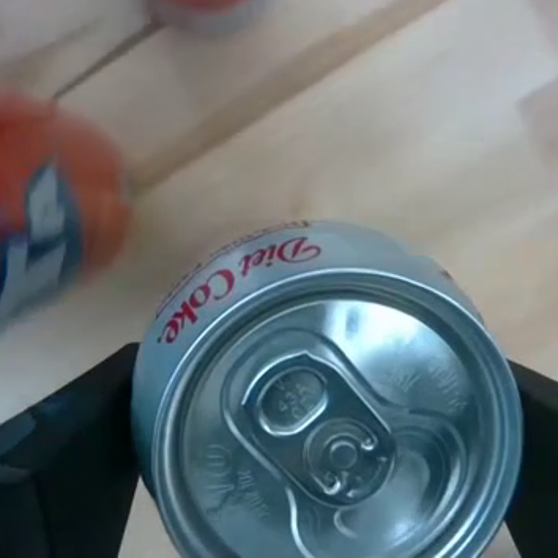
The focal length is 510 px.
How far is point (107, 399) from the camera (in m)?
0.08
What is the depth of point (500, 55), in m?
0.18
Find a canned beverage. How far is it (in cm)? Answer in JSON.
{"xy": [328, 421], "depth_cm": 7.4}
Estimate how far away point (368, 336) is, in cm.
7.4
